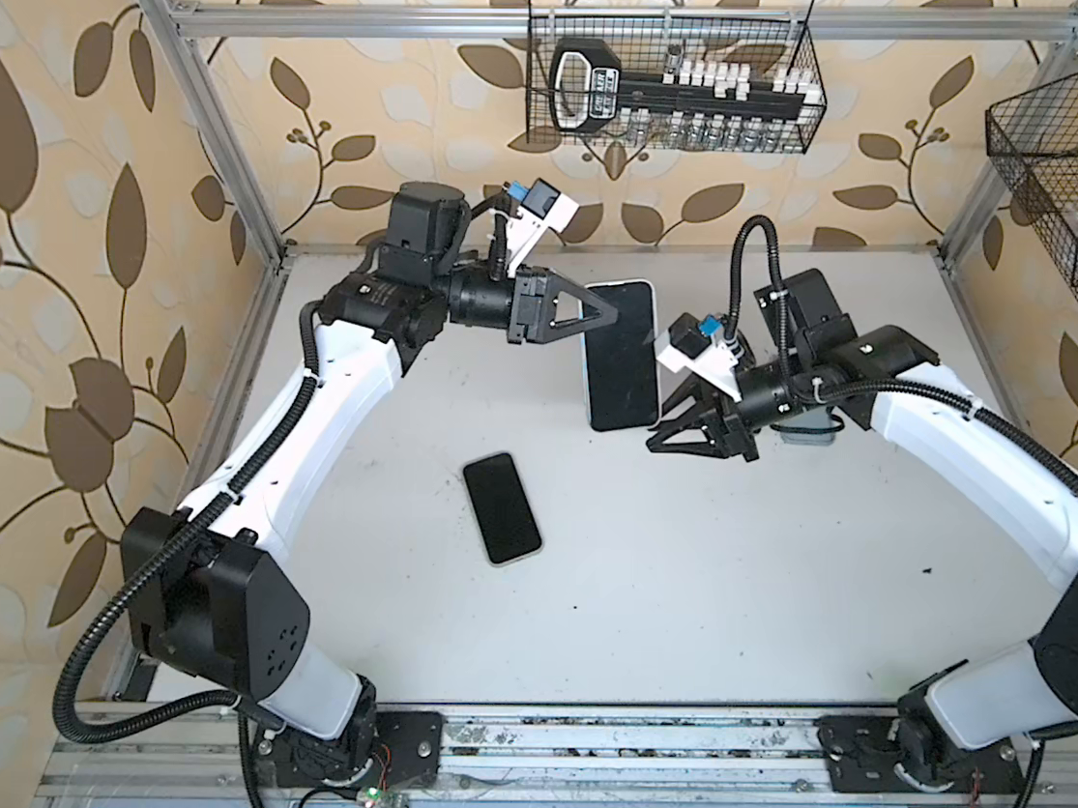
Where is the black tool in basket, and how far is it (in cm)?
(590, 87), 84.8 cm
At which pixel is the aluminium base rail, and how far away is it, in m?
(733, 755), 0.760 m
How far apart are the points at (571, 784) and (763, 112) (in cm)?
77.8
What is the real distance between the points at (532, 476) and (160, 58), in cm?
75.1
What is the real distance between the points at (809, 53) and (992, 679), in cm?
69.5
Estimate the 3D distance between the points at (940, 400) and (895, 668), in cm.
44.1
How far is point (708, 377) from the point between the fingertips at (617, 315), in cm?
10.2
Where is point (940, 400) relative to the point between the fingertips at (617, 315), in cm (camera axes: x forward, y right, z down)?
-13.9, 23.1, 6.5
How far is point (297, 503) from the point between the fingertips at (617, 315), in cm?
32.5
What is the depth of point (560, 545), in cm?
89.6
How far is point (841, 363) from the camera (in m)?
0.582
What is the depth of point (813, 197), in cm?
118.3
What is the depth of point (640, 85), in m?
0.849
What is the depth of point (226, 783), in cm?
73.8
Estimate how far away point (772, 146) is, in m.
0.902
